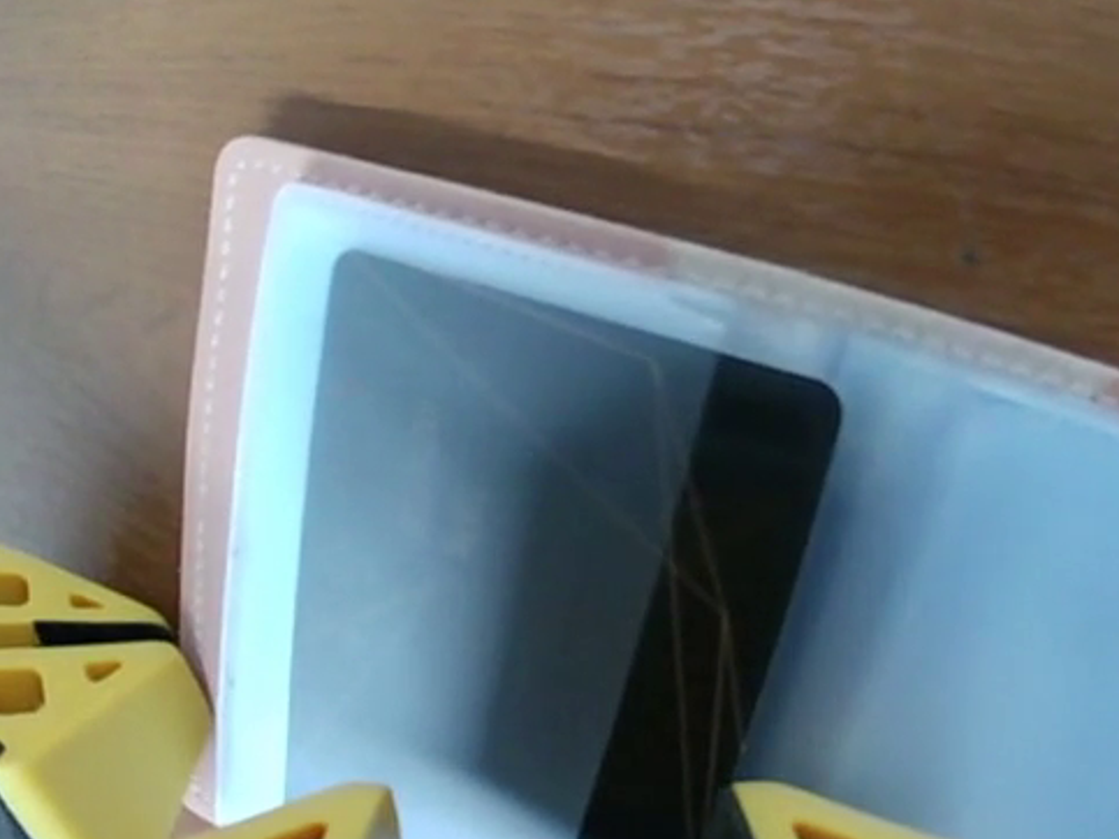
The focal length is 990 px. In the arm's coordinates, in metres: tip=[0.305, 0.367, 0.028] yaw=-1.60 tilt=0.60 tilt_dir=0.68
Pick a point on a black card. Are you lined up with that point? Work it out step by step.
Black card: at (610, 562)
Where the gripper would land, going straight down: (652, 750)
Offset right in the picture ≈ -0.005 m
Offset up in the picture ≈ 0.022 m
Picture right, in the arm's axes = (cos(yaw), sin(yaw)) = (cos(-1.60), sin(-1.60)) = (-0.029, -1.000)
Picture up, in the arm's axes = (-sin(yaw), cos(yaw)) = (1.000, -0.029)
Move = offset right * picture right + offset up * picture up = -0.005 * (-0.029, -1.000) + 0.022 * (1.000, -0.029) = (0.022, 0.004) m
Target = tip + move = (0.305, 0.367) + (0.022, 0.004) = (0.327, 0.371) m
Length of the move = sqrt(0.022^2 + 0.004^2) = 0.022 m
Lined up (within 0.02 m)? 0.022 >= 0.02, so no
